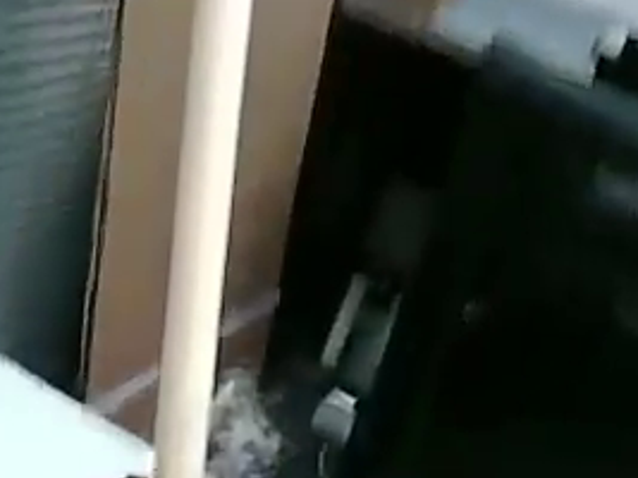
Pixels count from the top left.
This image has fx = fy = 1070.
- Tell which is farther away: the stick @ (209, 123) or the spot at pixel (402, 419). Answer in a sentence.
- In this photo, of the stick @ (209, 123) and the spot at pixel (402, 419), the more distant one is the spot at pixel (402, 419).
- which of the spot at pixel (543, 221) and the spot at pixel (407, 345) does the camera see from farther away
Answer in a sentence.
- Comparing how far the spot at pixel (543, 221) and the spot at pixel (407, 345) are from the camera, the farther is the spot at pixel (407, 345).
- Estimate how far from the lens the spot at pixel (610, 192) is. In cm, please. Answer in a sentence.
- Measured from the camera, the spot at pixel (610, 192) is 51 cm away.
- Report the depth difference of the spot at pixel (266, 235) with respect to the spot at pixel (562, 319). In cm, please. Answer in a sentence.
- Compared with the spot at pixel (562, 319), the spot at pixel (266, 235) is farther from the lens by 100 cm.
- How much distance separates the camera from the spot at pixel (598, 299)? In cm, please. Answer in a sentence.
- The distance between the camera and the spot at pixel (598, 299) comes out to 54 cm.
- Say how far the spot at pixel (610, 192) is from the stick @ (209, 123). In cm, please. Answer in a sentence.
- From the spot at pixel (610, 192) to the stick @ (209, 123) it is 40 cm.
